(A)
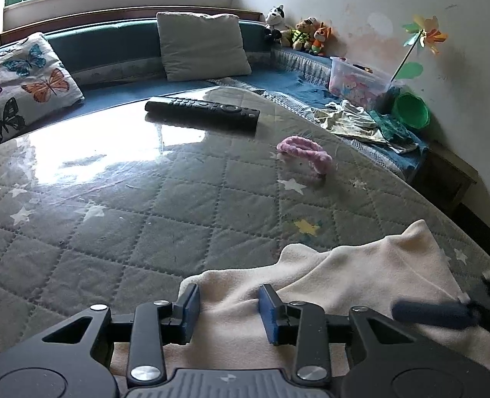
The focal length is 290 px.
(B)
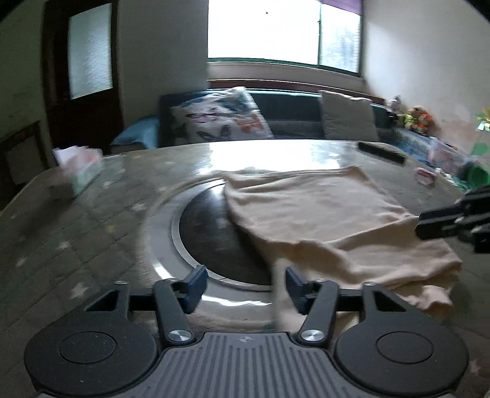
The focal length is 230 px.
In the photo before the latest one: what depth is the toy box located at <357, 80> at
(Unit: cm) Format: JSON {"estimate_cm": 149.8}
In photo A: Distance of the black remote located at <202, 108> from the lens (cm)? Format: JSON {"estimate_cm": 38.4}
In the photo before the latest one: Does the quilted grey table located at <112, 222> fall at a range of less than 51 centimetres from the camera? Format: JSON {"estimate": true}
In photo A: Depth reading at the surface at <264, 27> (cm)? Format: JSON {"estimate_cm": 191.4}
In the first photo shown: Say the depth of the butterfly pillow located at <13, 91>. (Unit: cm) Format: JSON {"estimate_cm": 88.0}
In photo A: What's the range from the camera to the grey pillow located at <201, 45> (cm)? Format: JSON {"estimate_cm": 159.2}
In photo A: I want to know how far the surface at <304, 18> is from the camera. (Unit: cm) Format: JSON {"estimate_cm": 188.4}
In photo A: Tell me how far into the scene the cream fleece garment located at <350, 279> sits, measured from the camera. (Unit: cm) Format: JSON {"estimate_cm": 17.8}
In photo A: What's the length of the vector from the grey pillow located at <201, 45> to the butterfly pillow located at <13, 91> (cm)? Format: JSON {"estimate_cm": 112.6}
